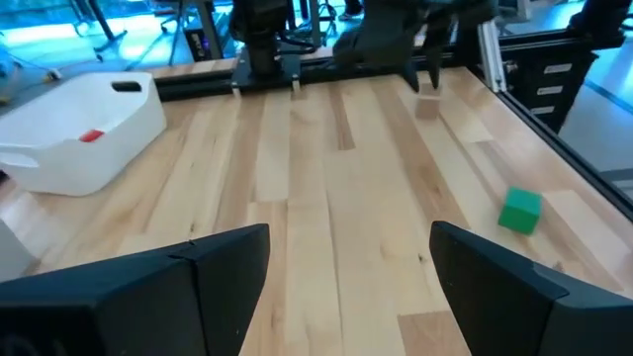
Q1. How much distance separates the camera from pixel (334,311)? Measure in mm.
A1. about 258 millimetres

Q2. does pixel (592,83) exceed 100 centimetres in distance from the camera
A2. yes

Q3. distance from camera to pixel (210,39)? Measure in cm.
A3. about 174.7 centimetres

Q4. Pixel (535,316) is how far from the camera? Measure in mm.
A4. about 61 millimetres

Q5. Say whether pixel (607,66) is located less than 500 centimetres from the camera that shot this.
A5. yes

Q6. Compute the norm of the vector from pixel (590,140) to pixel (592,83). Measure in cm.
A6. about 74.9 centimetres

